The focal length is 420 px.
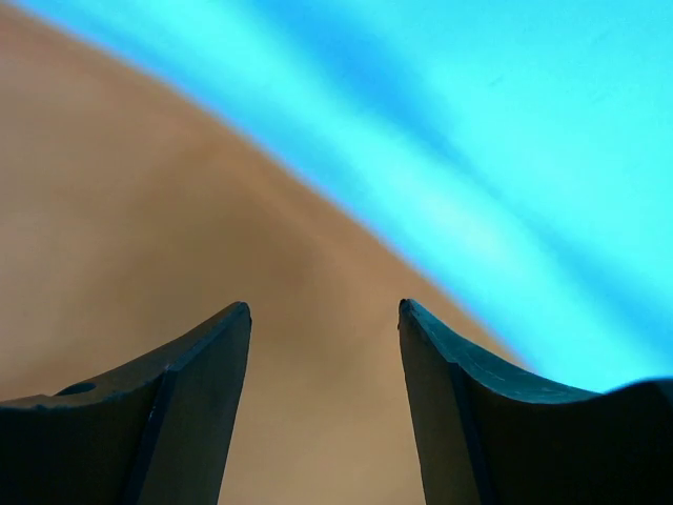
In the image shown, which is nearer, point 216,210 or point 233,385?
point 233,385

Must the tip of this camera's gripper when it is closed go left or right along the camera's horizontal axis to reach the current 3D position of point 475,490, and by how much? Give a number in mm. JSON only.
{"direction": "right", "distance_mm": 29}

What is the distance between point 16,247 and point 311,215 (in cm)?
15.9

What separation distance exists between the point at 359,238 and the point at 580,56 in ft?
0.47

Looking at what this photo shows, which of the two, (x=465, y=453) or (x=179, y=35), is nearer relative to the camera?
(x=465, y=453)

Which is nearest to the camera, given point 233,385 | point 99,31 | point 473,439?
point 473,439

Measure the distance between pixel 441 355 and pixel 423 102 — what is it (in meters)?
0.15

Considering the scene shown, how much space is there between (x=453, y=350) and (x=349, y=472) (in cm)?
18.2

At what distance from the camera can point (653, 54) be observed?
0.671ft

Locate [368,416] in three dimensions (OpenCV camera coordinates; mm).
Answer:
(17, 91, 234)

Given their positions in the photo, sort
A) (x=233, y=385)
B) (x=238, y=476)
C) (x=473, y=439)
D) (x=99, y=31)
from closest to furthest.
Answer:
(x=473, y=439)
(x=233, y=385)
(x=99, y=31)
(x=238, y=476)

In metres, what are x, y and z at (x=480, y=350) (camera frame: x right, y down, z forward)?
(0.032, 0.022, 0.095)

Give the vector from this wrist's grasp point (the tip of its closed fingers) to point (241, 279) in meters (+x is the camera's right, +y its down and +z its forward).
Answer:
(-0.046, -0.007, 0.070)

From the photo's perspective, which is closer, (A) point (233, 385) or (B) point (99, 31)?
(A) point (233, 385)

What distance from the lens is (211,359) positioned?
10.4 cm

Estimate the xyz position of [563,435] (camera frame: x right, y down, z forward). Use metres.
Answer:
(0.025, 0.020, 0.046)

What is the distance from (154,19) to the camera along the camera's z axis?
202 millimetres

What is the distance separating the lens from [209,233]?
0.22 metres

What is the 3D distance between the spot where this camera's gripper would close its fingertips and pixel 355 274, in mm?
72

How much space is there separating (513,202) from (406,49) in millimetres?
95

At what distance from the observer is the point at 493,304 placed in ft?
0.74

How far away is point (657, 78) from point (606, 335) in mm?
135

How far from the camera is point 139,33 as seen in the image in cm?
20.3

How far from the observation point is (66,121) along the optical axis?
0.685 feet

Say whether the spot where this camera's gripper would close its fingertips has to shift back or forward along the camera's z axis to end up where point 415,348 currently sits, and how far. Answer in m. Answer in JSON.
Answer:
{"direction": "back", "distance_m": 0.033}

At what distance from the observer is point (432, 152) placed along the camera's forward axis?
21.2 cm

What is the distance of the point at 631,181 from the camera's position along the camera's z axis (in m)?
0.21
